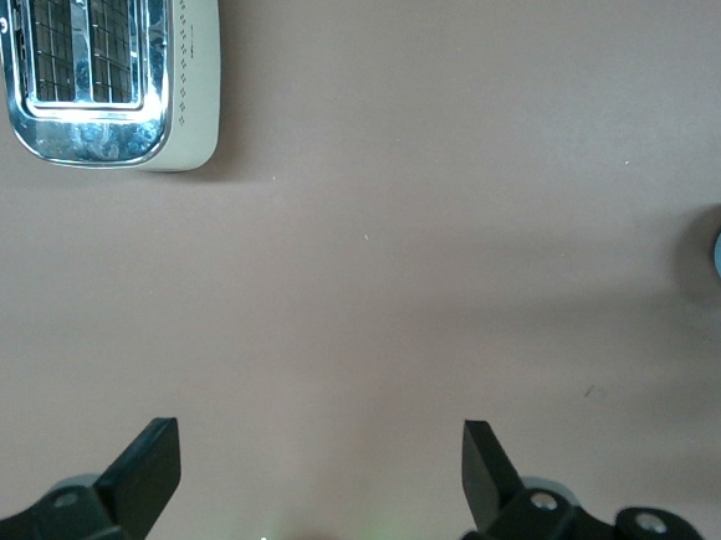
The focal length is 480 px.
Has pixel (x=530, y=168) got more than 1 metre of space between it and the camera?
[1] Yes
[2] No

[2]

Depth to pixel (x=504, y=519), please.
[1] 0.211 metres
[2] 0.051 metres
[3] 0.104 metres
[4] 0.025 metres

[3]

How far away from the viewer does pixel (x=297, y=0) sit?
[1] 0.573 metres
[2] 0.364 metres
[3] 0.231 metres

[1]

Is the camera more than 0.22 metres away from pixel (x=152, y=463)?
[1] Yes
[2] No

[2]

From the camera, how far is pixel (x=669, y=137)?
[1] 0.599 metres
[2] 0.384 metres
[3] 0.936 metres
[4] 1.461 metres

[1]

how far is pixel (x=504, y=519) from pixel (x=289, y=113) in real life
[1] 0.563 metres
[2] 1.206 metres

[1]

